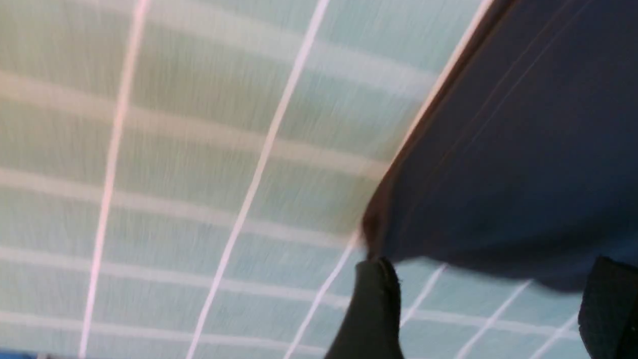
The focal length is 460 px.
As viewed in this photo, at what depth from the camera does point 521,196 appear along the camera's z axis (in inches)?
7.70

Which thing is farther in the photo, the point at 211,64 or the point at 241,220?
the point at 241,220

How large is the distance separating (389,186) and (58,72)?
0.121 m

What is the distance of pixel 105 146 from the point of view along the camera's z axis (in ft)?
0.514

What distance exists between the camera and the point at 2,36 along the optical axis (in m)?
0.132

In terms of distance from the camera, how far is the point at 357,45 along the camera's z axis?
151mm

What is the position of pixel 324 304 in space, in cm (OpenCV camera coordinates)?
(0.3, 6.1, 22.2)

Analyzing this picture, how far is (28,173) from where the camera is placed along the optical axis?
158 millimetres

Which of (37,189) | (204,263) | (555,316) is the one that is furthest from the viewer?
(555,316)

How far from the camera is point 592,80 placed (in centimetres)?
16.7

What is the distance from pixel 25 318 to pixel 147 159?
0.101 meters

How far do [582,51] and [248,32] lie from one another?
0.115 m

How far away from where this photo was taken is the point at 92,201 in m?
0.168

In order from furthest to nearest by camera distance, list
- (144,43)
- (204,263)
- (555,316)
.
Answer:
(555,316)
(204,263)
(144,43)

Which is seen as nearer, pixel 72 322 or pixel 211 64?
pixel 211 64

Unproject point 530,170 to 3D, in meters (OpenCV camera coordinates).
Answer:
(0.087, -0.004, 0.188)

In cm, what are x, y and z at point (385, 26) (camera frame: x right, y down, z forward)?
(2.2, -5.0, 14.9)

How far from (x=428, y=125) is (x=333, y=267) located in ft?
0.259

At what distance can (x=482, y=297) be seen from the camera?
0.238 meters

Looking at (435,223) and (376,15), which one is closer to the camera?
(376,15)

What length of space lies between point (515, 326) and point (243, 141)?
0.194 m

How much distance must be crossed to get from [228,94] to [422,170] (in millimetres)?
80

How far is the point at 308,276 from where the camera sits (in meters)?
0.209
